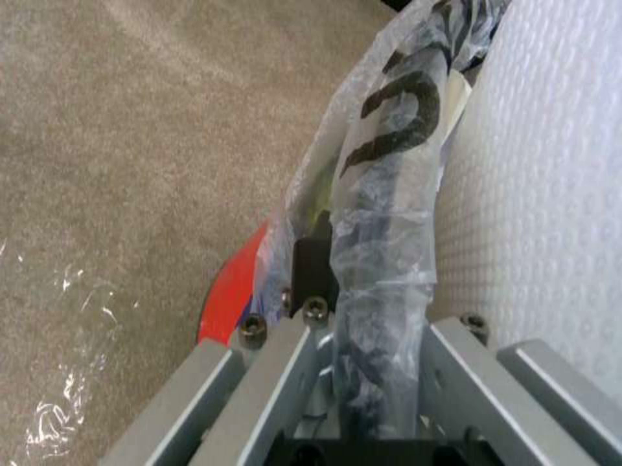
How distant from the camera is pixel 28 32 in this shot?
42.1 centimetres

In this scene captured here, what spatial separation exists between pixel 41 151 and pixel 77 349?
190mm

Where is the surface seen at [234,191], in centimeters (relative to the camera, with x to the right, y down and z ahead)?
(-10.8, -4.1, 45.2)

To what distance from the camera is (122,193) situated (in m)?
0.393

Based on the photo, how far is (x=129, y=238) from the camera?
378 mm

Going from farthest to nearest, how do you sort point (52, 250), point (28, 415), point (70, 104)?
1. point (70, 104)
2. point (52, 250)
3. point (28, 415)

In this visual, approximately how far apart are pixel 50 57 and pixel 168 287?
0.953 ft

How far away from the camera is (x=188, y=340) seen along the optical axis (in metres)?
0.364

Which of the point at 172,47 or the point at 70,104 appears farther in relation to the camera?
the point at 172,47

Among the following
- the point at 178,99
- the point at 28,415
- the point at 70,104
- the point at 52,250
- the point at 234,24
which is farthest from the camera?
the point at 234,24

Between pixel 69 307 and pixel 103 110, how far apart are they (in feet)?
0.668

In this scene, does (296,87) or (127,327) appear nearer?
(127,327)

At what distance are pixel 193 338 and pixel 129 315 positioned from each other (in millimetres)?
71

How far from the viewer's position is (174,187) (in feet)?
1.382

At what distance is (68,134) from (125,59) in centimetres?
12.3

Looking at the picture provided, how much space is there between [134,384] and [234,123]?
0.302m

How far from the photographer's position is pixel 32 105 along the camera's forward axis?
390 mm

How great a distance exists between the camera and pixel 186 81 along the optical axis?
0.487 metres

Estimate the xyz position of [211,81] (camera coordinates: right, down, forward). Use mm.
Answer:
(-157, -178, 504)

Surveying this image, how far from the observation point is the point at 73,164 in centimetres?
38.3

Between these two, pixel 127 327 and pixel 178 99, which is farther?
pixel 178 99

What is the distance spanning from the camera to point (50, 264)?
340 mm

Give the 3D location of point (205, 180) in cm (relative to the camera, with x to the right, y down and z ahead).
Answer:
(-14.6, -5.1, 44.1)
